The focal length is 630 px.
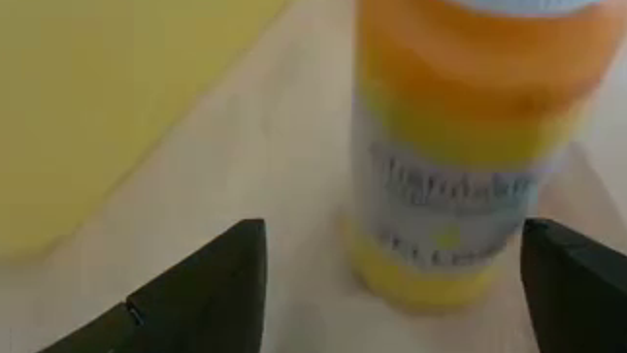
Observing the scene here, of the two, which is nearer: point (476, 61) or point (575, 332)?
point (476, 61)

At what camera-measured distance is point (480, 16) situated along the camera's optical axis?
6.7 centimetres

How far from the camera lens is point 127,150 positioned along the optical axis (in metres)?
0.15

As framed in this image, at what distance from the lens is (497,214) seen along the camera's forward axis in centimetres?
9.6

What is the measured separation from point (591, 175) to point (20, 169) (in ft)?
0.42

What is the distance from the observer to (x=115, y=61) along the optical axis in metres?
0.13

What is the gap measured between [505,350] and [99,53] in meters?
0.10

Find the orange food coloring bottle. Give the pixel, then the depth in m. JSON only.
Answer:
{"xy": [486, 72], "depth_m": 0.070}

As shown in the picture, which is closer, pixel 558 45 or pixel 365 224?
pixel 558 45

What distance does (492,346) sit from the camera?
0.424 feet

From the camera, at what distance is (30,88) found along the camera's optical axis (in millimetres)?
115

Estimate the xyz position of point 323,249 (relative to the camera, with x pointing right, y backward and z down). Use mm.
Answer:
(2, -142, 16)

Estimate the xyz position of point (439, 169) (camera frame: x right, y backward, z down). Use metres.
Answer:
(0.017, -0.086, -0.001)

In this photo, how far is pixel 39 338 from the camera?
13.3 cm

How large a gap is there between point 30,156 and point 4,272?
0.102 feet

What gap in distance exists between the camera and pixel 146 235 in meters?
0.14

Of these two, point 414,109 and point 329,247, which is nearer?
point 414,109

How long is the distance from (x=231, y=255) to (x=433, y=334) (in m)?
0.06

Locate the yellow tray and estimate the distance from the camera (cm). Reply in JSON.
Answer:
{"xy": [22, 32], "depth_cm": 10.6}
